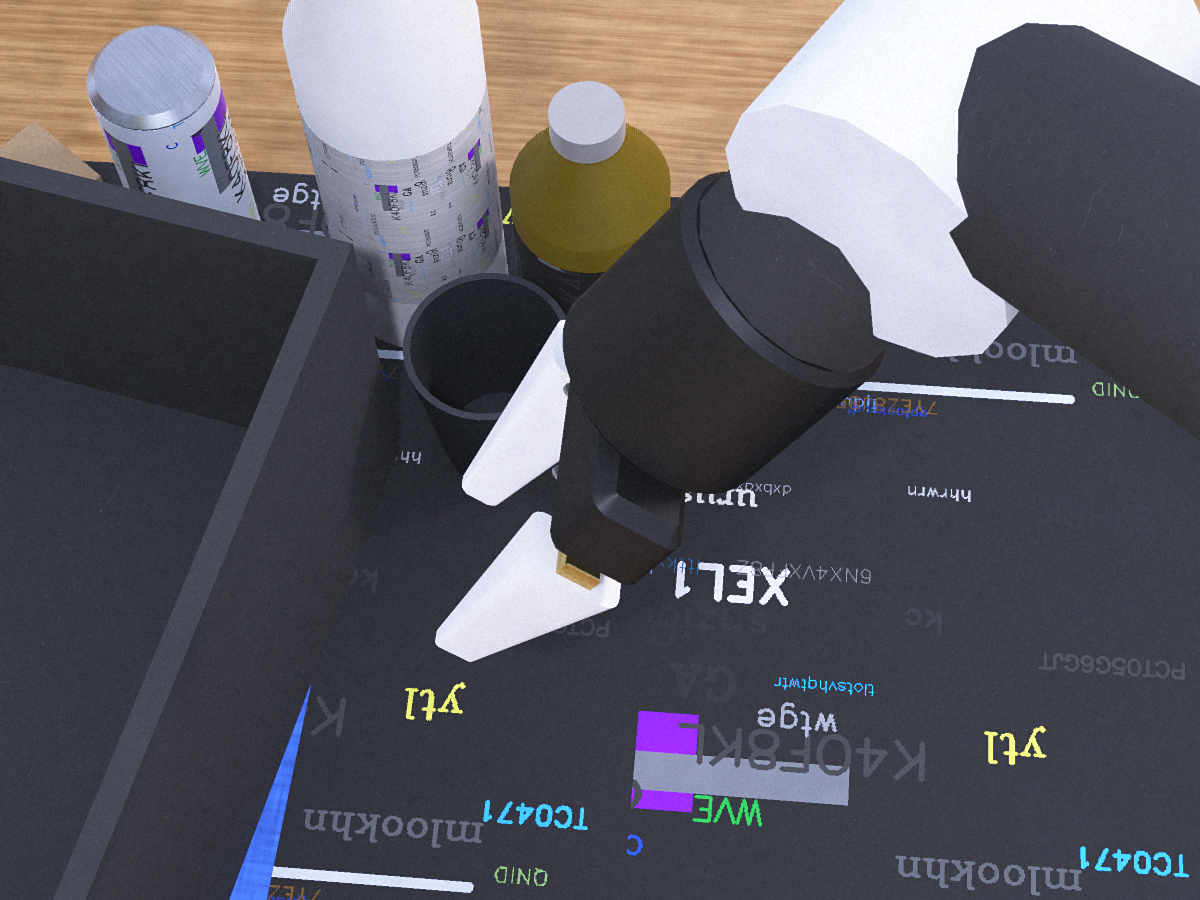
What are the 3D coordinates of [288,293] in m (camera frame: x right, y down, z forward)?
(-0.120, -0.060, 0.860)

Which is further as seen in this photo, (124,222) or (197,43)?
(197,43)

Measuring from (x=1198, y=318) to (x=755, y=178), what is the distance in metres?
0.15

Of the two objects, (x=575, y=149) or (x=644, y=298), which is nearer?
(x=644, y=298)

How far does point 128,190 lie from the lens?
84.4 cm

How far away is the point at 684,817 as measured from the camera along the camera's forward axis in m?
0.90

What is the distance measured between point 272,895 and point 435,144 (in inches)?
12.07

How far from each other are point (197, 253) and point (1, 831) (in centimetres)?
25.2

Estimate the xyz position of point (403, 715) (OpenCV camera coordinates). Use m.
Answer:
(-0.082, 0.111, 0.926)

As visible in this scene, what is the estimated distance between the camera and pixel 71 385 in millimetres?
998

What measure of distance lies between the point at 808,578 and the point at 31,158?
390mm

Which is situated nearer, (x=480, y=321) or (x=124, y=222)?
(x=124, y=222)

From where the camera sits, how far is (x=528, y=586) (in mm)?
641

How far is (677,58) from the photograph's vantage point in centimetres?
191.5

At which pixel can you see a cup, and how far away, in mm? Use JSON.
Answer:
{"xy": [475, 354], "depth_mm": 963}

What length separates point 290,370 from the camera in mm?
807

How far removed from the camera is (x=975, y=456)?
975mm

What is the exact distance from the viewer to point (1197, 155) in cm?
46.1
